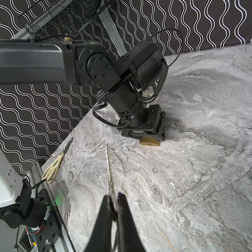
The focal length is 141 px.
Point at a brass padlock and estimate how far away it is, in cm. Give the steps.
Pixel: (149, 143)
Endpoints: (139, 140), (160, 143)
Size in the image = √((160 − 139)² + (143 − 140)²) = 21 px
Actual size ≈ 5.7 cm
Distance from the camera = focal length × actual size / size in the image = 141 × 5.7 / 21 = 38.3 cm
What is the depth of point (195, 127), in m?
0.354
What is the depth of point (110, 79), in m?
0.240
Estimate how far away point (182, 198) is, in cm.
27.7
